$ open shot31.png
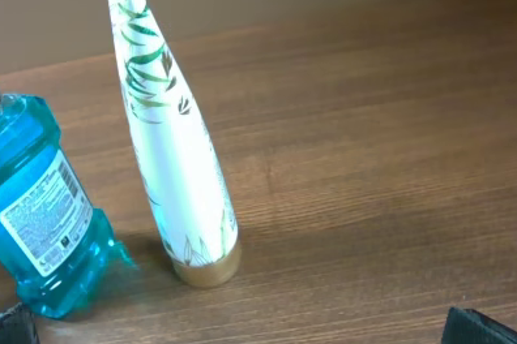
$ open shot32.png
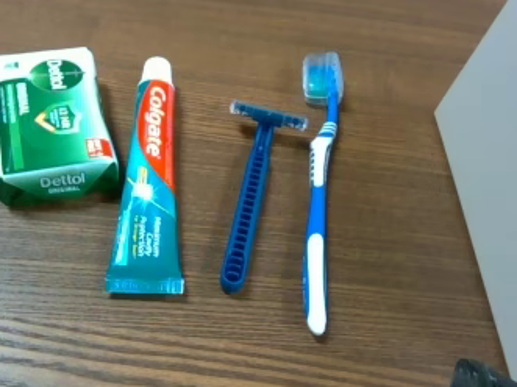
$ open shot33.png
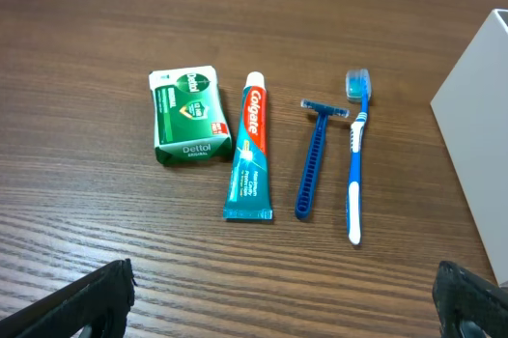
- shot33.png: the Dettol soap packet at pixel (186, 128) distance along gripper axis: 6.0 inches
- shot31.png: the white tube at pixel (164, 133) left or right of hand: left
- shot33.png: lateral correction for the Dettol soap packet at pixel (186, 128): left
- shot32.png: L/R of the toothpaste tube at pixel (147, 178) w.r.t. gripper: left
